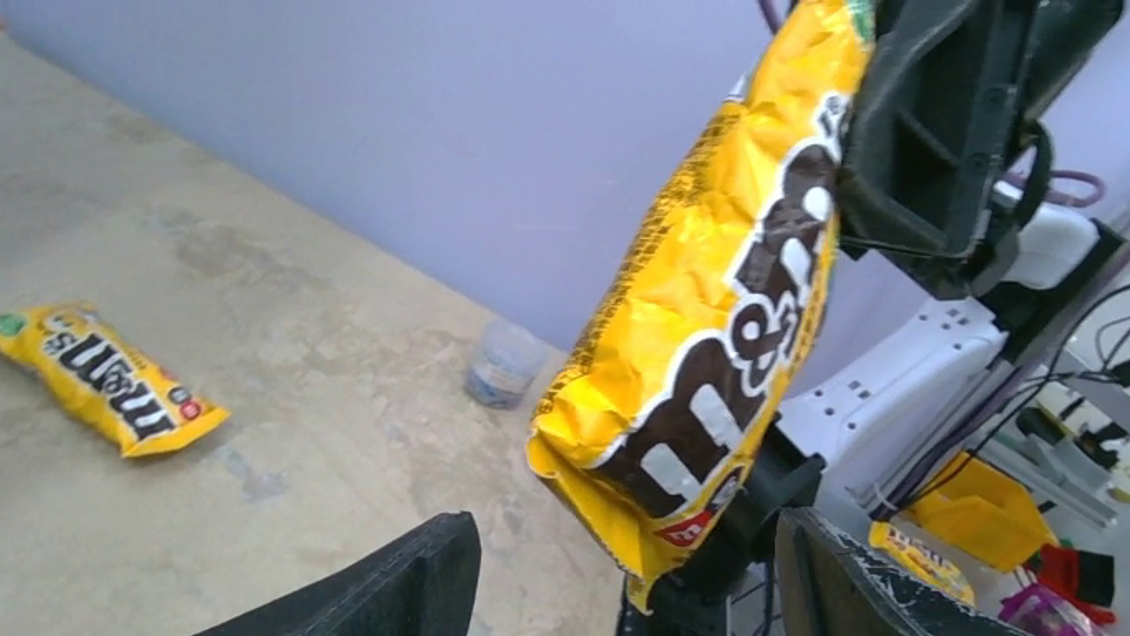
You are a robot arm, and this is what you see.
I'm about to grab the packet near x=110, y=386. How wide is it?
4.9 centimetres
